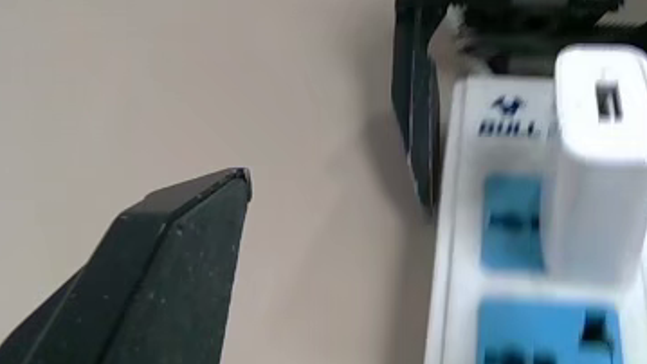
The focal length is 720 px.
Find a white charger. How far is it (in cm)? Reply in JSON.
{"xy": [611, 154], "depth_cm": 15.0}
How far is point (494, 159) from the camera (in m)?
0.208
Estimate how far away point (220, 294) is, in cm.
9.1
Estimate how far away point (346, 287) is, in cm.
21.9
